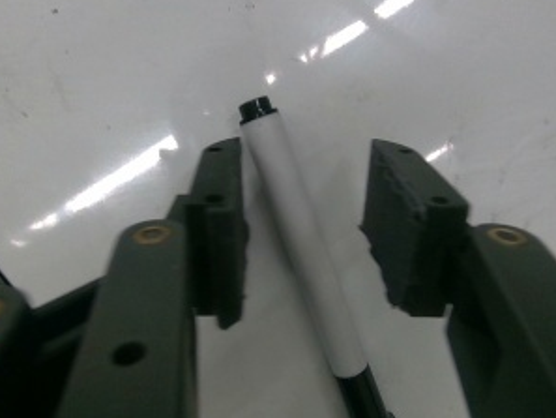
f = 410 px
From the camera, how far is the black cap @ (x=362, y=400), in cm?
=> ~11.0 centimeters.
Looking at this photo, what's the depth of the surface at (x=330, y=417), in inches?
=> ~4.6 inches.
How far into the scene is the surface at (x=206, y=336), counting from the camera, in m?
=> ~0.110 meters.
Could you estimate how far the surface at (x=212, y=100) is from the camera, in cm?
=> ~10.5 centimeters.
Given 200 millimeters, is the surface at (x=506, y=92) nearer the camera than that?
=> Yes.
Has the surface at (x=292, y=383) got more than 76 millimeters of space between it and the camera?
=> Yes.
